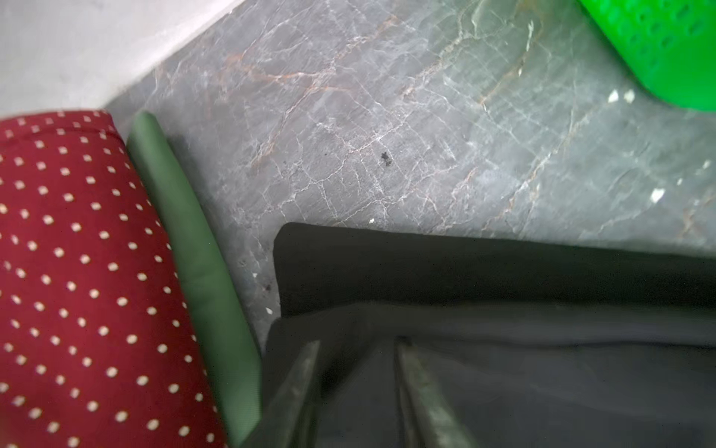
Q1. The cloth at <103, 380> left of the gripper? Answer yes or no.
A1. Yes

